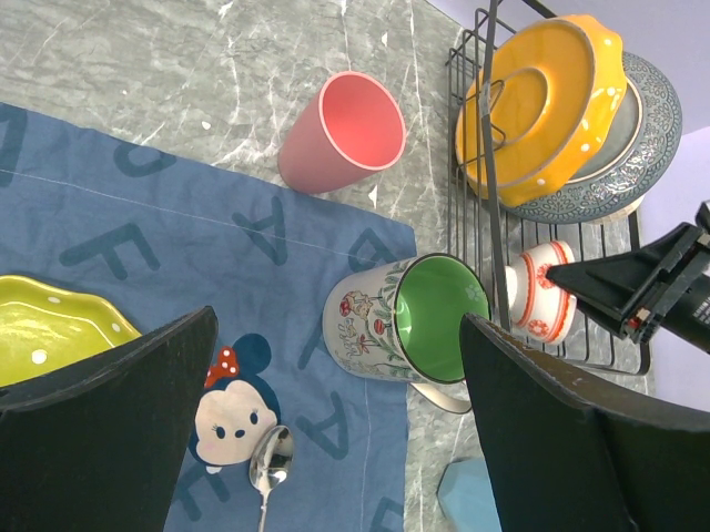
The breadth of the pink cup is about 2.8 in.
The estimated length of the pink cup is 4.4 in.
